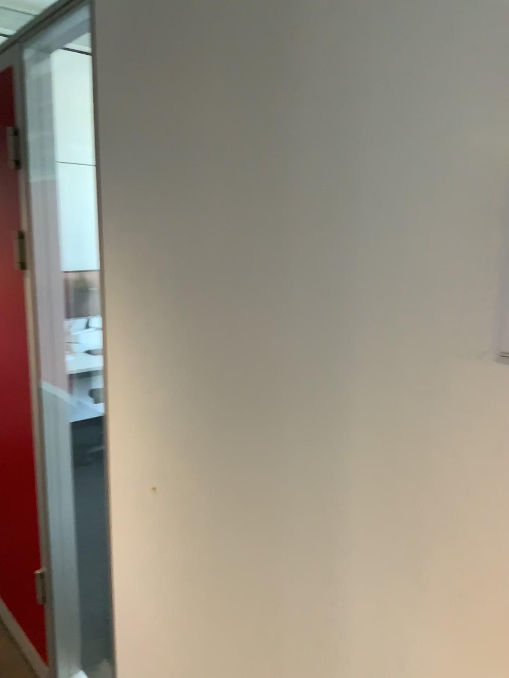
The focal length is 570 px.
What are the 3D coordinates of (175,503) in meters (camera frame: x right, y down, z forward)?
(-0.17, 0.37, 1.22)

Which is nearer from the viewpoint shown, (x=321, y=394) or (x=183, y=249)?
(x=321, y=394)

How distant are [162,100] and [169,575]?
3.33ft

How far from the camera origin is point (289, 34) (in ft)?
2.72

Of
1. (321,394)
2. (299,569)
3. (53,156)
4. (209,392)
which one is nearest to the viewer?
(321,394)

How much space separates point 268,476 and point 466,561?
1.20 ft

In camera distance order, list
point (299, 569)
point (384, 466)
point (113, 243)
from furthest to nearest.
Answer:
point (113, 243), point (299, 569), point (384, 466)

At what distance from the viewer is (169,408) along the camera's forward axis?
1188mm

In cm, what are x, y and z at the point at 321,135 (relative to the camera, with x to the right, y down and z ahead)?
(10, -28, 80)

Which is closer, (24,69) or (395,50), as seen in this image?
(395,50)

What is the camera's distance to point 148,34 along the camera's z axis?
3.68 ft

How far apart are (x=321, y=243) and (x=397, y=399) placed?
0.25 m

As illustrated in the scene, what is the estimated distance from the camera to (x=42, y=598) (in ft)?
6.66

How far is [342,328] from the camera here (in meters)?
0.81

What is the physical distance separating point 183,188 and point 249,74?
0.84 ft

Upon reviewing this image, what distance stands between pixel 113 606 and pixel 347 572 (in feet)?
3.09

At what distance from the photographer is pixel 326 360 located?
0.84 meters

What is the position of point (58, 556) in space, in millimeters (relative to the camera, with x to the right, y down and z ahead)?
(-652, 751, 1892)

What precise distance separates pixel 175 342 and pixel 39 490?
3.73 feet

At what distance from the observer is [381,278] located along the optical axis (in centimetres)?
74

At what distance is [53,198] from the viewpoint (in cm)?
174

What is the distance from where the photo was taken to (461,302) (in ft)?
2.15

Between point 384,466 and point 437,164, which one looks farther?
point 384,466
